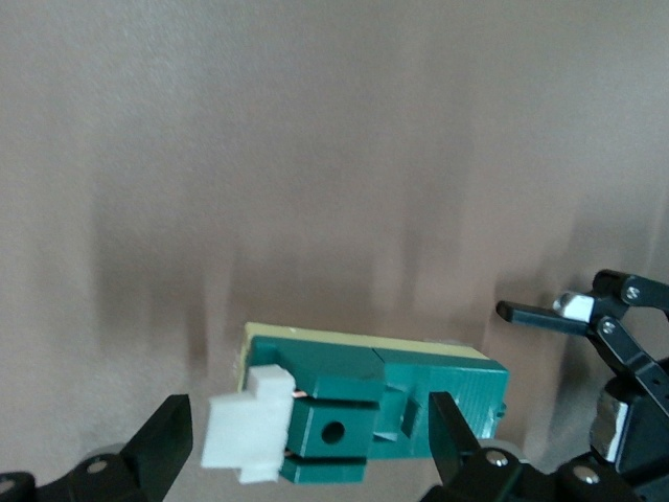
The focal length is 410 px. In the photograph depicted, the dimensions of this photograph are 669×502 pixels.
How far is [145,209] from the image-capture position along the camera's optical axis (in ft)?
0.507

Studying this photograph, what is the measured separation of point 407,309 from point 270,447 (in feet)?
0.306

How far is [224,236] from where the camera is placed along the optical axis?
165mm

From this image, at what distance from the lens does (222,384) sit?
17.4 cm

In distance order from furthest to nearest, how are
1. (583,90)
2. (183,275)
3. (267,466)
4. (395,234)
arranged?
(583,90) > (395,234) > (183,275) > (267,466)

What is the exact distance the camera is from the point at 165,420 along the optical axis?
0.420 ft

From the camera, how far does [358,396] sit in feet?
0.466

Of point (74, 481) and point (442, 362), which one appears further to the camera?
point (442, 362)

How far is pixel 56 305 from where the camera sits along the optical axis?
15.0 cm

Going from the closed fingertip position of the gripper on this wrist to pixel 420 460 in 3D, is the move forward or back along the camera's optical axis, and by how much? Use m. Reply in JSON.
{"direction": "forward", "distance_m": 0.050}

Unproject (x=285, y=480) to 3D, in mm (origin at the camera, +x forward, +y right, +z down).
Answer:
(190, -24, 108)

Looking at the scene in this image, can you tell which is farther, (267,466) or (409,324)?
(409,324)

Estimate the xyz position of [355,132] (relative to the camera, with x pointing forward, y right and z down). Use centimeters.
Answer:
(17.6, 0.8, -5.2)

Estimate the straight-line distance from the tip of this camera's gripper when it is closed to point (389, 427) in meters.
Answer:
0.034

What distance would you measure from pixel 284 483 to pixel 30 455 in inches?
4.11

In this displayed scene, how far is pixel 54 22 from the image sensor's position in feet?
0.450

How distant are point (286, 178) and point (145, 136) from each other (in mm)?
56

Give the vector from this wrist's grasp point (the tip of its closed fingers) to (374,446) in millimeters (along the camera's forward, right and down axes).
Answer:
(0, 26, 19)

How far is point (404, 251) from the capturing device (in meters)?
0.192

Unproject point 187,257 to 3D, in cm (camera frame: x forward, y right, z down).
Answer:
(16.2, -6.0, 0.2)

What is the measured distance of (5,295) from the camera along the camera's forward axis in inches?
5.69

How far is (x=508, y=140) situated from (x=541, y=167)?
0.085ft

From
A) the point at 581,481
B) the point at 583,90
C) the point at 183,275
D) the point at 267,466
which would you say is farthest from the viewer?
the point at 583,90

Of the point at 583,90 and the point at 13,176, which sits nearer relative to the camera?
the point at 13,176

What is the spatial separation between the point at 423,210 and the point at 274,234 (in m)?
0.072

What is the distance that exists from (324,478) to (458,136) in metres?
0.157

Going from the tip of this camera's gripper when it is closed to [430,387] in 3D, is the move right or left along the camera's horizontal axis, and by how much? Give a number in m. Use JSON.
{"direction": "right", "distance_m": 0.050}
